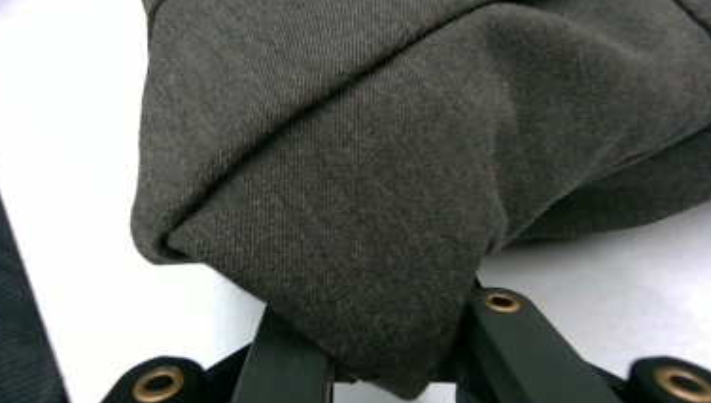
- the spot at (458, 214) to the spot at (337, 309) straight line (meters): 0.024
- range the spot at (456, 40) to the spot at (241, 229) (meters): 0.045
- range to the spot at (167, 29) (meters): 0.071
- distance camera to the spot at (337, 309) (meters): 0.064
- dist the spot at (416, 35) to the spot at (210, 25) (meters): 0.034
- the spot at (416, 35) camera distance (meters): 0.064
